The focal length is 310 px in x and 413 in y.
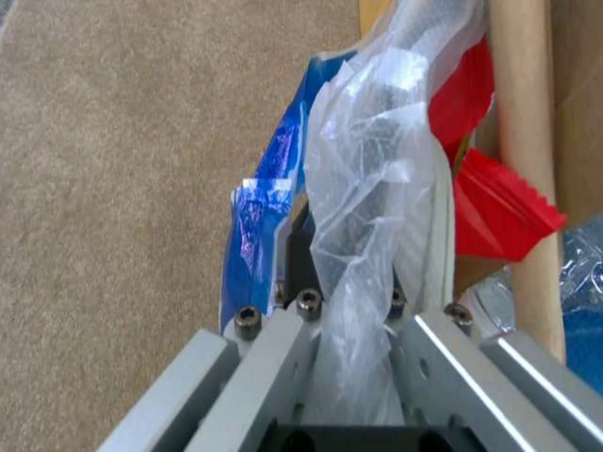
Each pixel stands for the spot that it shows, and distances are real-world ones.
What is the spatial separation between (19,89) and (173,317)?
0.314 meters

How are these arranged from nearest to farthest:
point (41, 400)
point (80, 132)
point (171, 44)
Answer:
1. point (41, 400)
2. point (80, 132)
3. point (171, 44)

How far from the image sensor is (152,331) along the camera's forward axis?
0.351 metres

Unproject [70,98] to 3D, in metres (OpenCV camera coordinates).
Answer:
(-0.315, -0.132, 0.417)

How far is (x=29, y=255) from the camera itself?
1.135 ft

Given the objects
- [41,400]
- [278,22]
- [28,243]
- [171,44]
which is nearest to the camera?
[41,400]

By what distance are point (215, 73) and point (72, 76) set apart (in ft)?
0.640

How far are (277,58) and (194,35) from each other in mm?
137

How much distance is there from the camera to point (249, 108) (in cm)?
47.8

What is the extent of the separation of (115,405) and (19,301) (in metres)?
0.136

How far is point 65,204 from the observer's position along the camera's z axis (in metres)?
0.372

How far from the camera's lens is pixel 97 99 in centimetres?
42.5

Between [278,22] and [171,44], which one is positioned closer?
[171,44]

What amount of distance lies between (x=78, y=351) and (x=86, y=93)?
0.867 ft

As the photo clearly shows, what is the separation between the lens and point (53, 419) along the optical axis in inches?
12.01

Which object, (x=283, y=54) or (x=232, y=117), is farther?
(x=283, y=54)

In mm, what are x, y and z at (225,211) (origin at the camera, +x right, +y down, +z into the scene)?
(-102, -16, 415)

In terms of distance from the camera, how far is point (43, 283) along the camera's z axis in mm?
341

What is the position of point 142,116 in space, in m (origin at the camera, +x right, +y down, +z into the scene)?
(-0.225, -0.117, 0.433)

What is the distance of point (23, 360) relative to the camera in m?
0.315

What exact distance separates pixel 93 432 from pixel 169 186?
0.225 metres

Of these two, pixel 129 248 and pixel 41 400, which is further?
pixel 129 248

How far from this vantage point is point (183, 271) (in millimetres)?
379
